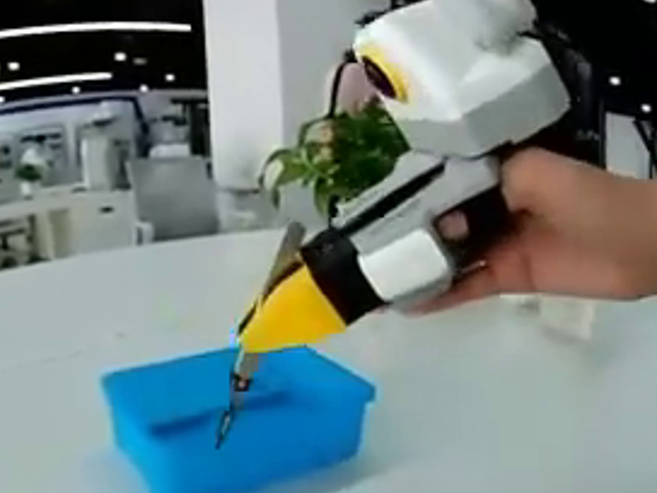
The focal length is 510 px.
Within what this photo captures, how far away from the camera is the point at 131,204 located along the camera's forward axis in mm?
2568

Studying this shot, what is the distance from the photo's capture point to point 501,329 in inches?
27.12

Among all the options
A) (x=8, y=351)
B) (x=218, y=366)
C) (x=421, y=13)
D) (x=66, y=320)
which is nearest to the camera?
(x=421, y=13)

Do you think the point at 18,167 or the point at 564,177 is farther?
the point at 18,167

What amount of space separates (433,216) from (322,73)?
3.200 metres

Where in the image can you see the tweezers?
(237, 390)

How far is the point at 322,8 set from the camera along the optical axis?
10.241 feet

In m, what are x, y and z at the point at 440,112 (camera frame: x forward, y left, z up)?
(0.197, -0.046, 0.055)

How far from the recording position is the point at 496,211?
20.6 centimetres

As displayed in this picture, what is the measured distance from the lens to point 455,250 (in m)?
0.209

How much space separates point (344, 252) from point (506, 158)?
8.0cm

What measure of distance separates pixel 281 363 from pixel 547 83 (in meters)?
0.326

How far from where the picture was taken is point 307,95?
10.408 feet

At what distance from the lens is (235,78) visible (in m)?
3.392

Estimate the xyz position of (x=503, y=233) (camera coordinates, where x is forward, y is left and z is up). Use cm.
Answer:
(21.8, -7.7, 1.0)

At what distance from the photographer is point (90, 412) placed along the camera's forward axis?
38.8 cm

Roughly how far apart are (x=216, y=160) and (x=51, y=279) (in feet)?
9.622

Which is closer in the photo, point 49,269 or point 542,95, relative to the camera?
point 542,95
